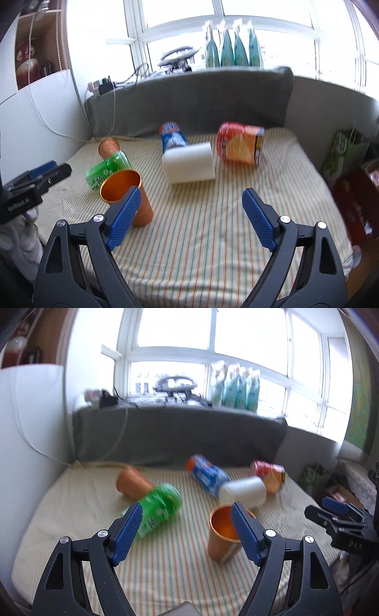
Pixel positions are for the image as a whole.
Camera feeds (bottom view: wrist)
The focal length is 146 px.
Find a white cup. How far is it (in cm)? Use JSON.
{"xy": [242, 494], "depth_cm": 28.9}
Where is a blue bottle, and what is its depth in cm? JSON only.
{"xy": [208, 476], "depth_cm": 35.6}
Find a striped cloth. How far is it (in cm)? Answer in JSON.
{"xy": [165, 563], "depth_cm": 20.2}
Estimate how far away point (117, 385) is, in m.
0.949
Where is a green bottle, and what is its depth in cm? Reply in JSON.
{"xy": [158, 511], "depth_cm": 25.0}
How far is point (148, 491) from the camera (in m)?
0.292
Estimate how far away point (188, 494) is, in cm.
37.3
